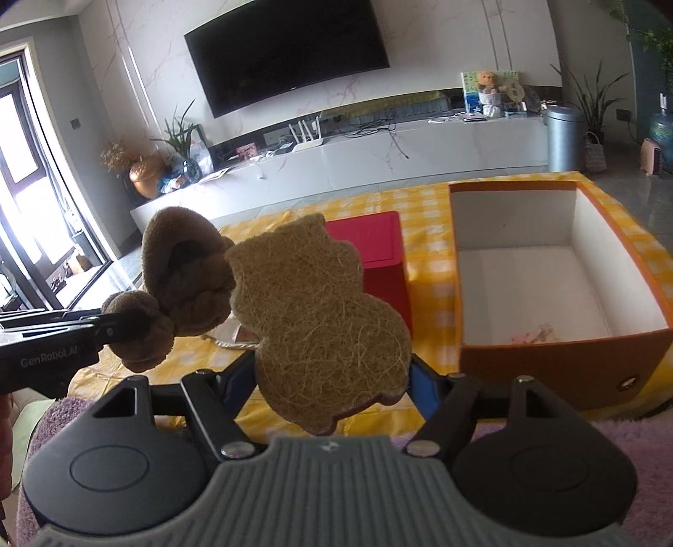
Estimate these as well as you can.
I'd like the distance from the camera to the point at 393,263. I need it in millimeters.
The point at 393,263 sits about 307 millimetres away.
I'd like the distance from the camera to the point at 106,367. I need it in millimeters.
The point at 106,367 sits about 494 millimetres away.
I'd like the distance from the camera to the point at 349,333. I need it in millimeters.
The point at 349,333 sits about 125 millimetres away.
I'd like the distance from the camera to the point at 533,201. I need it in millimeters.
The point at 533,201 sits about 384 millimetres away.
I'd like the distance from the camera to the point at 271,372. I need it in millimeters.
The point at 271,372 sits about 122 millimetres away.
